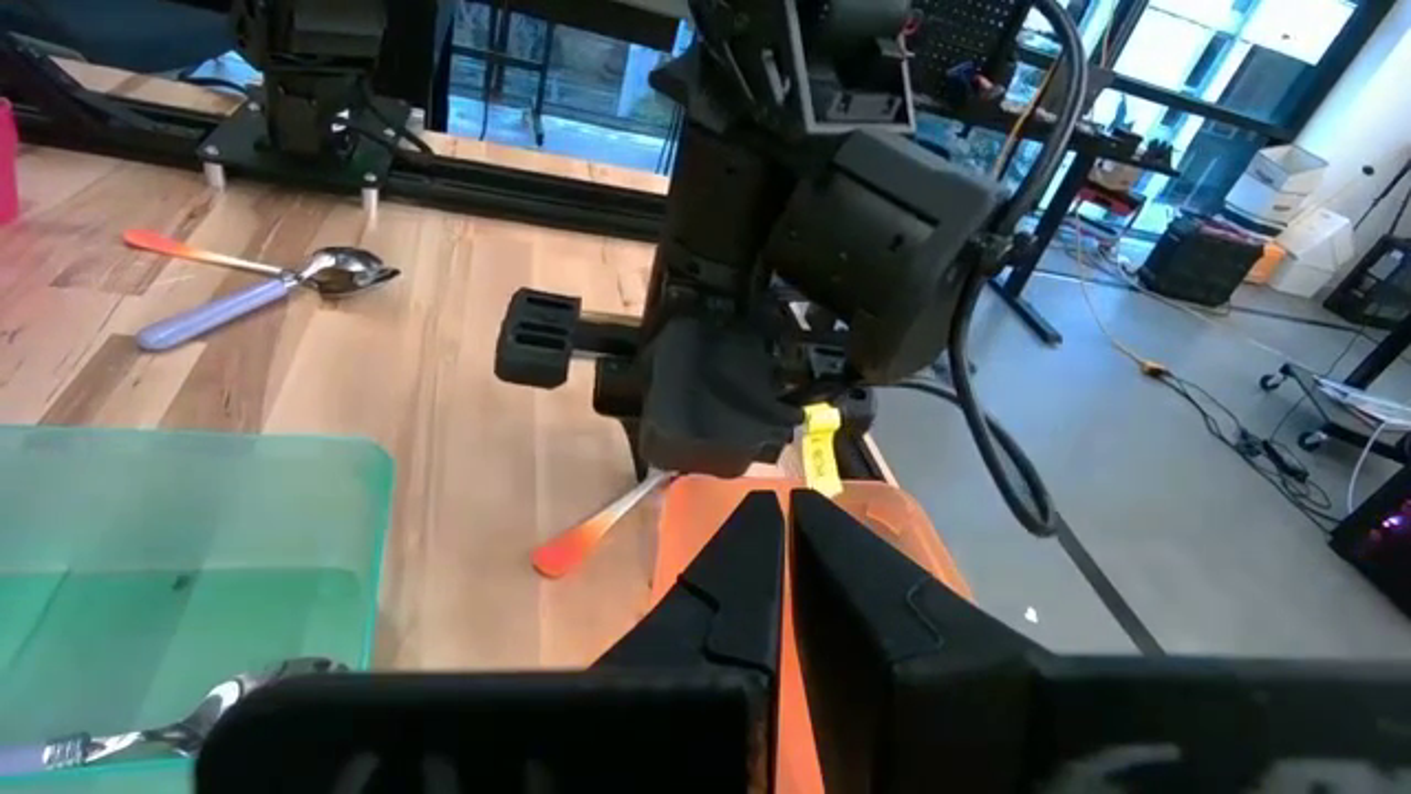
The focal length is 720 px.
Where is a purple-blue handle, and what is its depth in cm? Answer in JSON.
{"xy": [179, 329], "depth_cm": 39.4}
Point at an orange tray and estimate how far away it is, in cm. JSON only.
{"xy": [702, 497], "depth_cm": 31.6}
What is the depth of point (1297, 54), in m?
4.382
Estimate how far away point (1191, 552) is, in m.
2.052
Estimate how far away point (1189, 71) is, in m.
4.305
